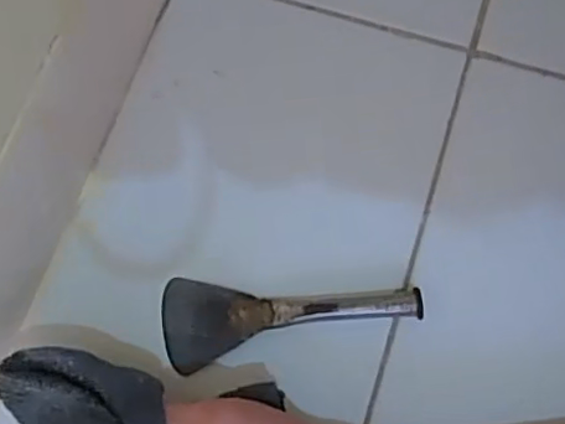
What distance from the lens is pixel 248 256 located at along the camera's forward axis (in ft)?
1.334

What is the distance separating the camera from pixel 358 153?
0.422 metres

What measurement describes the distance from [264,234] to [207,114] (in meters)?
0.082

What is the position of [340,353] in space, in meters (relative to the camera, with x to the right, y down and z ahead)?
(0.032, 0.078, 0.389)

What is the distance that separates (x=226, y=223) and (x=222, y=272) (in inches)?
1.12

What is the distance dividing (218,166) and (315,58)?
0.299ft

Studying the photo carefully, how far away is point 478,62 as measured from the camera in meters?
0.428

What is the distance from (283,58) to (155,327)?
0.588 ft

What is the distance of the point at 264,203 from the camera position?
16.29 inches

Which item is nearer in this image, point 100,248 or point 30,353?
point 30,353

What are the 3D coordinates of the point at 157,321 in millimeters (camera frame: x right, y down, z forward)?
(-70, 62, 397)

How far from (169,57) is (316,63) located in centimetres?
9.1

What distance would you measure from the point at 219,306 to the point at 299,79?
0.485 ft

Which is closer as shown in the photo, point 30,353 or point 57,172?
point 30,353

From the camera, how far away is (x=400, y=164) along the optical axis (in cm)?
42.0

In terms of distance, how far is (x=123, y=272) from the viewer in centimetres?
40.4

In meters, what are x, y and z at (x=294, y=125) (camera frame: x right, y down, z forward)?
(0.007, -0.052, 0.427)

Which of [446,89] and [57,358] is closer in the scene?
[57,358]

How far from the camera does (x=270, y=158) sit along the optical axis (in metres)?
0.422

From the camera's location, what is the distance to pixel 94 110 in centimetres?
41.9

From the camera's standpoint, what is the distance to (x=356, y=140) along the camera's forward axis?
0.425 metres
